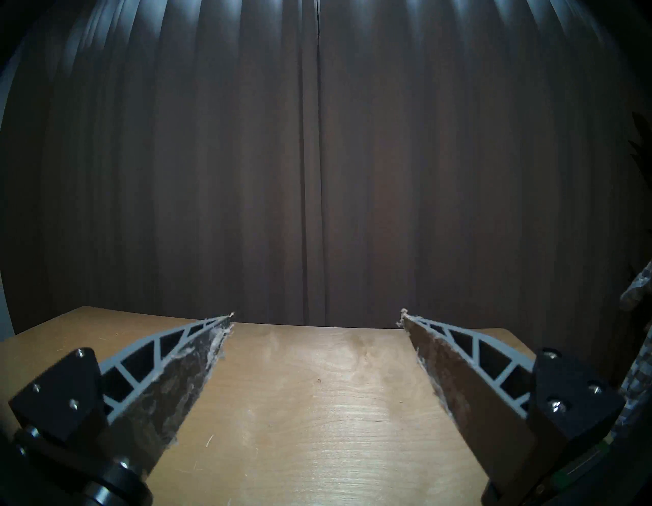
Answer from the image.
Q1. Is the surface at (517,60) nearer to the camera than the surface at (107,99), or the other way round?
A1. the surface at (517,60)

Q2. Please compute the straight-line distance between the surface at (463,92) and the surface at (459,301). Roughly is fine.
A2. 89 cm

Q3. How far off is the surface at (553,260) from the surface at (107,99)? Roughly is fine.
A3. 232 cm

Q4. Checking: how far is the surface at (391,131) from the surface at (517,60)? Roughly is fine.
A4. 72 cm

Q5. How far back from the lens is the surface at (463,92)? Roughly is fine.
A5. 92 cm

